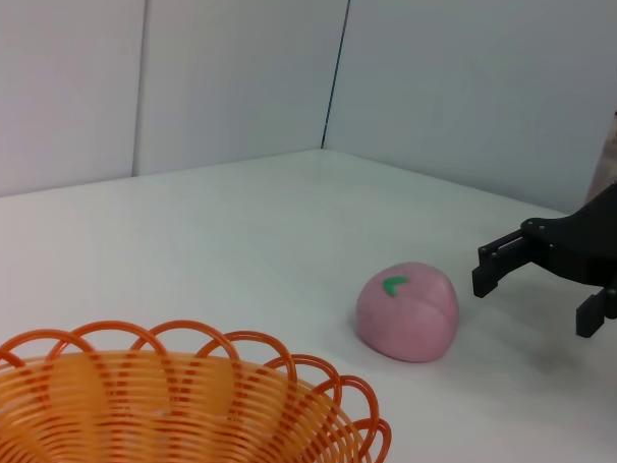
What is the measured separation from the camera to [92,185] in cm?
57.4

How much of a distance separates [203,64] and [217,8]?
58 millimetres

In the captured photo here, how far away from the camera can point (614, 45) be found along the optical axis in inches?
29.04

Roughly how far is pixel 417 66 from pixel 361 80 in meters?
0.082

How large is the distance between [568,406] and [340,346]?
13.0 centimetres

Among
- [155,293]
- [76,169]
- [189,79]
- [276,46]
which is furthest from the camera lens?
[276,46]

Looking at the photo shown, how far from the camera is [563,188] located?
0.798 meters

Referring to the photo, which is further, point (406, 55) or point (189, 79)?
point (406, 55)

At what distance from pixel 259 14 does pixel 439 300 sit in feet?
1.511

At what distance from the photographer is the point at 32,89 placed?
0.498m

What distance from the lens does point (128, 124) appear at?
0.593m

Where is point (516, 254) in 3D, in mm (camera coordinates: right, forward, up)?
(137, 411, -15)

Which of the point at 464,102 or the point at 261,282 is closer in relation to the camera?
the point at 261,282

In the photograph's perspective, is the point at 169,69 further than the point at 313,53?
No

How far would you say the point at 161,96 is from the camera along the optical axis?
0.615m

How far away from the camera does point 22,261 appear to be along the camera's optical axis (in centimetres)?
40.4

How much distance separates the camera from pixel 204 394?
0.270m

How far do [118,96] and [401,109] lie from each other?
0.423 m

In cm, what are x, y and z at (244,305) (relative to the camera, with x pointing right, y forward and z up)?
(-4.1, 39.7, -4.8)

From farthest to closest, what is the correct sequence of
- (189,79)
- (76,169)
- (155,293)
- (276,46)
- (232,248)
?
(276,46)
(189,79)
(76,169)
(232,248)
(155,293)

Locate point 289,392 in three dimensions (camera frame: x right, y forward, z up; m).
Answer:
(-0.008, 0.270, -0.070)

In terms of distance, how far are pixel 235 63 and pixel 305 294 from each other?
0.361m

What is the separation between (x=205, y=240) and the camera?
19.44 inches
